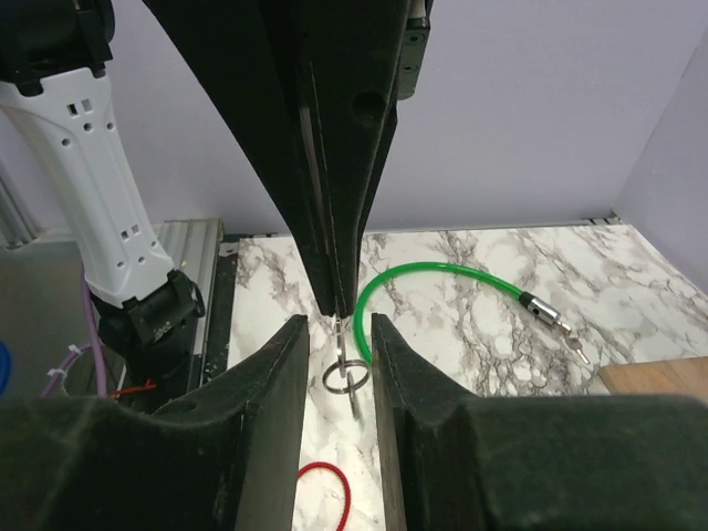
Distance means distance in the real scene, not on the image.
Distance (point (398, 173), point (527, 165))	230 millimeters
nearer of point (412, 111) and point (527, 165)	point (412, 111)
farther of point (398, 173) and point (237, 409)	point (398, 173)
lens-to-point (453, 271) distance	668 millimeters
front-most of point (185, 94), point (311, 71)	point (311, 71)
